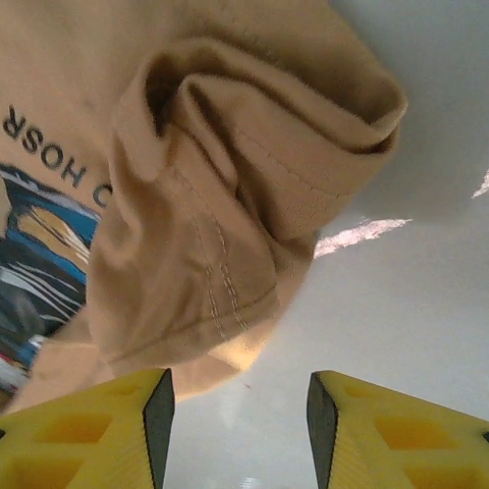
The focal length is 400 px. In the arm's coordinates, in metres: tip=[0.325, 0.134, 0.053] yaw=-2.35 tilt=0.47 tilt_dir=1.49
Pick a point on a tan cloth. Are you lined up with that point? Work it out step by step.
Tan cloth: at (233, 119)
Where the gripper would land: (282, 286)
Offset right in the image ~ -0.013 m
Offset up in the image ~ 0.052 m
Image right, in the arm's axes = (cos(yaw), sin(yaw)) = (cos(-2.35), sin(-2.35)) = (-0.703, -0.711)
Image up, in the arm's axes = (-sin(yaw), cos(yaw)) = (0.711, -0.703)
Move = offset right * image right + offset up * image up = -0.013 * (-0.703, -0.711) + 0.052 * (0.711, -0.703) = (0.046, -0.027) m
Goal = tip + move = (0.325, 0.134) + (0.046, -0.027) = (0.371, 0.107) m
Length of the move = sqrt(0.046**2 + (-0.027)**2) = 0.053 m
Lined up (within 0.02 m)? 0.053 >= 0.02, so no
